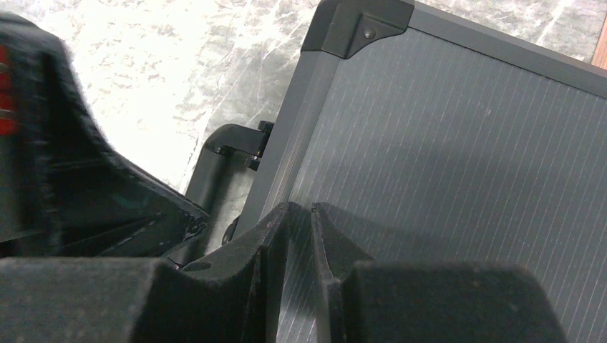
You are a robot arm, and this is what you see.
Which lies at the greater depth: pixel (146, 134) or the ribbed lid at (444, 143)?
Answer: pixel (146, 134)
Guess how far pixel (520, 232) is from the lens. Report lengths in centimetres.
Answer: 15.2 cm
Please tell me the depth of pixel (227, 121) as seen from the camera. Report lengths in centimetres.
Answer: 25.3 cm
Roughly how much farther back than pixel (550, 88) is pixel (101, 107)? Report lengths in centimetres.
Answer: 10.0 cm
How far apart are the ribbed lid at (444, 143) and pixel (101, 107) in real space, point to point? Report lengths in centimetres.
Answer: 26.1 cm
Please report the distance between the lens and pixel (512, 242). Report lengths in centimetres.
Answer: 15.2 cm
